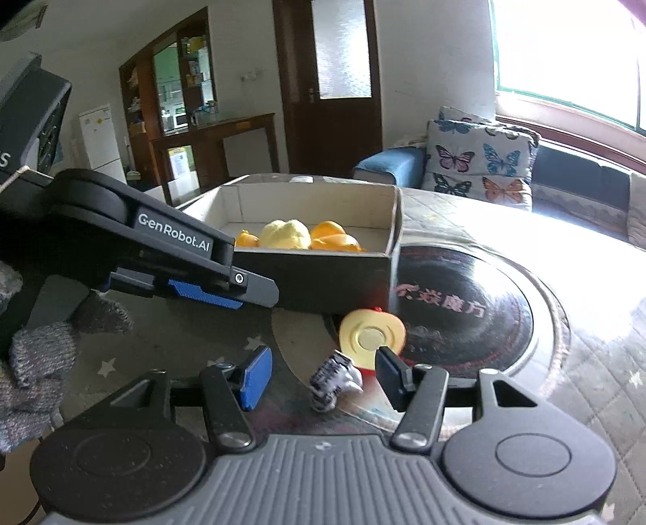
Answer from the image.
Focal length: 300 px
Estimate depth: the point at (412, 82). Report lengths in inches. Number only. 62.9
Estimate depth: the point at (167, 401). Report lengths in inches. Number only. 2.7
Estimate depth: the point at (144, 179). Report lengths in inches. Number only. 147.9
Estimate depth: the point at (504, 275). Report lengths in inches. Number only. 13.1
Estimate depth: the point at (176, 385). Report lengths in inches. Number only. 3.2
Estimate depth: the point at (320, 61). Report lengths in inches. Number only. 82.0
